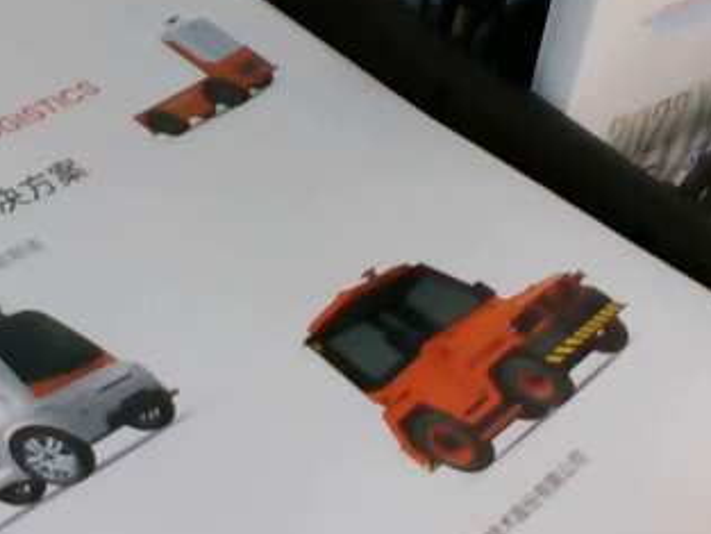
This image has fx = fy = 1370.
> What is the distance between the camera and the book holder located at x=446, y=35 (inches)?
Looking through the camera, the book holder located at x=446, y=35 is about 19.4 in away.
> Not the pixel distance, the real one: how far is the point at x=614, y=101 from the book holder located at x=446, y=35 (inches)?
The distance separating the point at x=614, y=101 and the book holder located at x=446, y=35 is roughly 2.7 in.
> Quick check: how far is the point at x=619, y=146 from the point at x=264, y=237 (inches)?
The 3D distance between the point at x=619, y=146 and the point at x=264, y=237 comes to 5.3 in.
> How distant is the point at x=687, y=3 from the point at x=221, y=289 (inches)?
Measured point to point, the point at x=221, y=289 and the point at x=687, y=3 are 7.0 in apart.
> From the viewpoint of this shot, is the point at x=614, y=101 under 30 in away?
Yes.
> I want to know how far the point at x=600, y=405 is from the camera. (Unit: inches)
The point at x=600, y=405 is at a depth of 14.9 in.
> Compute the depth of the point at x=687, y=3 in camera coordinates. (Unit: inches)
The point at x=687, y=3 lies at roughly 17.7 in from the camera.
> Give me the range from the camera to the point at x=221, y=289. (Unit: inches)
Seen from the camera, the point at x=221, y=289 lies at a depth of 15.4 in.
